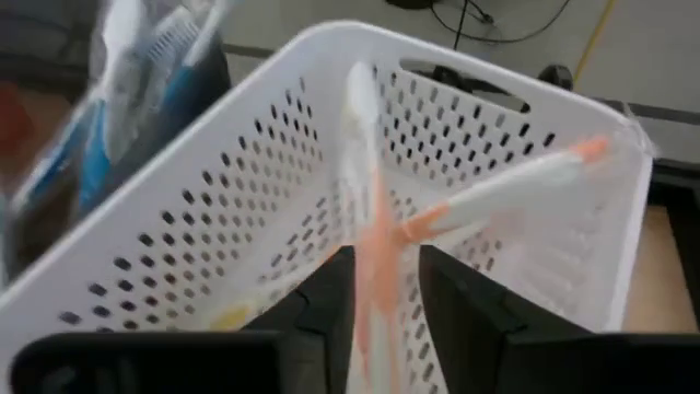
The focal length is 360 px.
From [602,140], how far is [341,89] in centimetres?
11.5

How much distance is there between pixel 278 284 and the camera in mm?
183

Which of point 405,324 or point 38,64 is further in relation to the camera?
point 38,64

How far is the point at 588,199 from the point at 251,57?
1740mm

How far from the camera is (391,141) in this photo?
0.200m

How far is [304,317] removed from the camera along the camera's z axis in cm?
6.2

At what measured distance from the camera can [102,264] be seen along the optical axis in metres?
0.117

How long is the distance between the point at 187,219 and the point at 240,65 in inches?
65.16

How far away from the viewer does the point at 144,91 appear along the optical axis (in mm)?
163

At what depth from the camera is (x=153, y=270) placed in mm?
138

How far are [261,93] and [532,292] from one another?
0.480 feet

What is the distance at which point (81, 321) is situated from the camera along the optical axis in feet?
0.391

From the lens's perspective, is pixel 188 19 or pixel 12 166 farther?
pixel 12 166

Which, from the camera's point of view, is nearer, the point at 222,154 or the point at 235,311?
the point at 222,154

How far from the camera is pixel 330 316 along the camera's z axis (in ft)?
0.206

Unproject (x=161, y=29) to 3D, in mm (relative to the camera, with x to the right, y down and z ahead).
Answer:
(-92, -81, 168)

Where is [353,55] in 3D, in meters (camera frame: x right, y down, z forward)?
(0.001, -0.068, 0.167)

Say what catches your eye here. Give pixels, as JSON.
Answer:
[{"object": "orange-and-white toothbrush", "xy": [366, 219]}]
